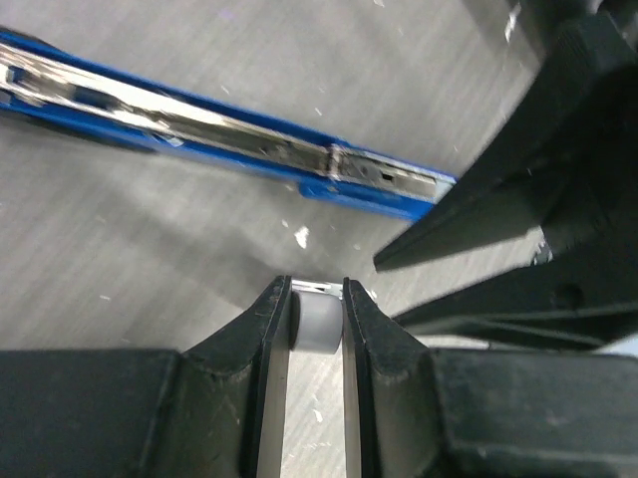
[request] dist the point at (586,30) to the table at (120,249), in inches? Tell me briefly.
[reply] The estimated distance from the table at (120,249) to the point at (586,30) is 7.0 inches.
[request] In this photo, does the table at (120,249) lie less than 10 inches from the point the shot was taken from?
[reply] Yep.
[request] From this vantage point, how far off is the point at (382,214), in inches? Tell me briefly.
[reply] In camera coordinates, the point at (382,214) has a depth of 9.4 inches.
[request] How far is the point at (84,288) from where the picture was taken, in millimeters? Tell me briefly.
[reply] From the lens, the point at (84,288) is about 159 millimeters away.
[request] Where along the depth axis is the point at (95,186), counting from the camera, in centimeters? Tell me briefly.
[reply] From the viewpoint of this photo, the point at (95,186) is 15.8 centimeters away.
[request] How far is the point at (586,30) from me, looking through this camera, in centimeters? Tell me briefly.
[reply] In camera coordinates, the point at (586,30) has a depth of 10.2 centimeters.
